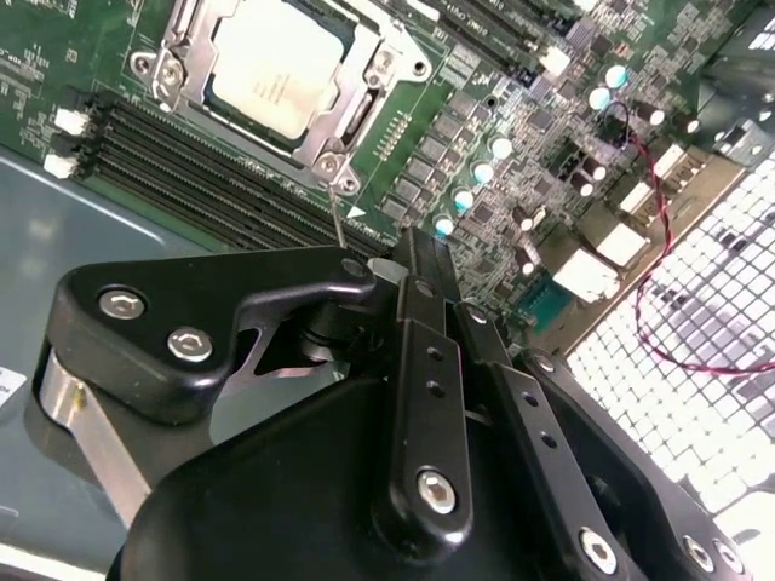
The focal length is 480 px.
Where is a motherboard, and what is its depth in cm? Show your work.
Position in the image: (240, 121)
Edges: (44, 166), (704, 166)
Apparent size = 704 - 44 = 660 px
Actual size ~ 26.4 cm
Depth = focal length * actual size / apparent size = 480 * 26.4 / 660 = 19.2 cm
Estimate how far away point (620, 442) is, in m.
0.10
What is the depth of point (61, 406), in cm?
7.5
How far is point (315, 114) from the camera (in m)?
0.19
